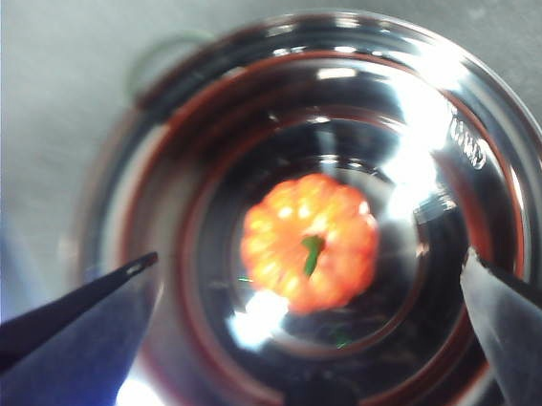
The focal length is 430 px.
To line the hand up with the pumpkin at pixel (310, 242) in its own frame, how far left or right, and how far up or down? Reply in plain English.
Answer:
In the gripper's own frame, pointing the fingers straight at the pumpkin at pixel (310, 242) calls for a shift of 1 mm left and 37 mm down.
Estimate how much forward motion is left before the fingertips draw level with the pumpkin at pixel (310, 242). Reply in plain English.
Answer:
Along the tool axis, the pumpkin at pixel (310, 242) sits beyond the tool tip by 80 mm.
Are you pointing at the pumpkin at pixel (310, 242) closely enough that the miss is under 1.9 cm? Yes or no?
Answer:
No
